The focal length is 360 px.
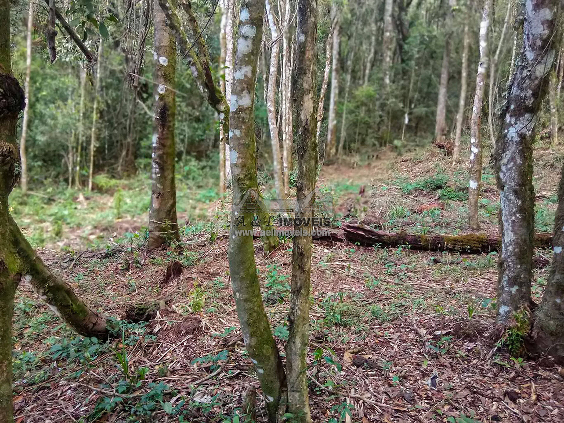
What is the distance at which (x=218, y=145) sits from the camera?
746 inches

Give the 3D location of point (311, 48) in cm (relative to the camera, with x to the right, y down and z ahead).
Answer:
(19, -105, 233)

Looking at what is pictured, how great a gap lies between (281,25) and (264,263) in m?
4.15

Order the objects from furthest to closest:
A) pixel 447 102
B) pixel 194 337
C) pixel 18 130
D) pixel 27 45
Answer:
pixel 447 102 > pixel 18 130 > pixel 27 45 > pixel 194 337

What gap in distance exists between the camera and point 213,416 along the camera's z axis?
271 cm

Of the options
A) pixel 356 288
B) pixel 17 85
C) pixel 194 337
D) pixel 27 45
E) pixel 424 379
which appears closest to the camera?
pixel 17 85

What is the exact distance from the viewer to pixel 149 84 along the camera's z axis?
15.1 meters

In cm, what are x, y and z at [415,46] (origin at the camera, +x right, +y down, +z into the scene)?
(679, -839, 1831)

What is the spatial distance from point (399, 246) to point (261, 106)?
11006 millimetres

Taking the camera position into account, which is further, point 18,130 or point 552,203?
point 18,130

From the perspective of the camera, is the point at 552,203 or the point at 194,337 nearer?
the point at 194,337

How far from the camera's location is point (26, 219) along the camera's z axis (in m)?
11.4

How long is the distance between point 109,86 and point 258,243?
46.4 ft

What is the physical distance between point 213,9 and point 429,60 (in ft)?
62.3

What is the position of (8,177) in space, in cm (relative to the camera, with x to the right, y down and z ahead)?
(-149, -19, 196)

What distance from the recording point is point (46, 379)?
330 cm

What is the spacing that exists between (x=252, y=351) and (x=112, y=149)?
59.0 ft

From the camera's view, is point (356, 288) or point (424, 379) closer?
point (424, 379)

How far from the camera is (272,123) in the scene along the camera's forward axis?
23.1 ft

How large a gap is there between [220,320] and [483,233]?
4.84m

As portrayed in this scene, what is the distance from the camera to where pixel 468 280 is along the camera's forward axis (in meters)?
4.99

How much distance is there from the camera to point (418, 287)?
4840 millimetres

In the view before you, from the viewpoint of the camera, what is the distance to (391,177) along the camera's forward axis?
12305 millimetres
